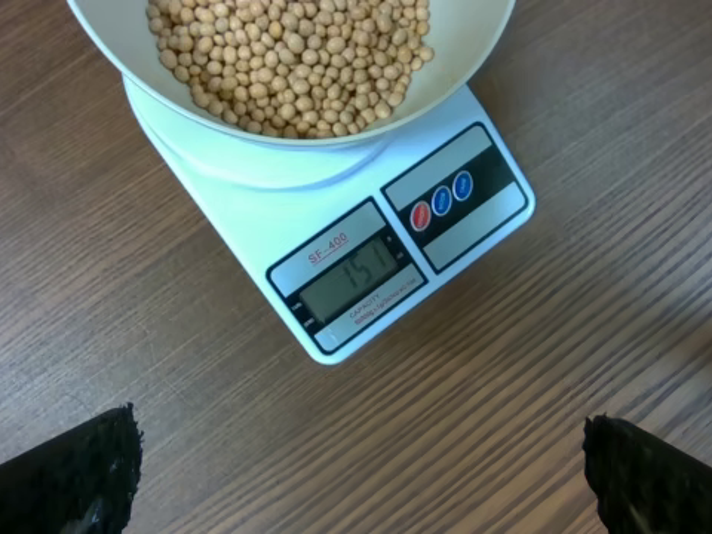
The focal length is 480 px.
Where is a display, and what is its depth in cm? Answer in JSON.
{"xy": [365, 267], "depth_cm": 25.3}
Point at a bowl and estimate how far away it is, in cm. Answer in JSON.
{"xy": [467, 21], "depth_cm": 21.0}
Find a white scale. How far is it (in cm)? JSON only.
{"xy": [352, 242], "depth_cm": 25.0}
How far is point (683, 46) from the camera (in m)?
0.303
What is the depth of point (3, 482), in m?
0.064
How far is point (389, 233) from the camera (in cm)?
25.3
